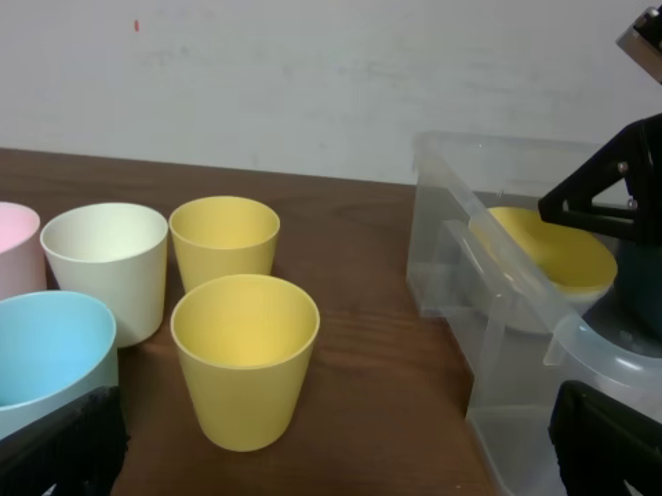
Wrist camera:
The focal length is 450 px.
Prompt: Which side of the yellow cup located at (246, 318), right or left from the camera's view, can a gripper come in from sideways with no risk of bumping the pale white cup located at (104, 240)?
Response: Right

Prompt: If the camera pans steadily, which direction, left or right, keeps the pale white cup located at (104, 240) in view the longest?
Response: Left

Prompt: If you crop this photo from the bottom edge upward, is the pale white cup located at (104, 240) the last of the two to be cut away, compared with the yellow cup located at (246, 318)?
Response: Yes

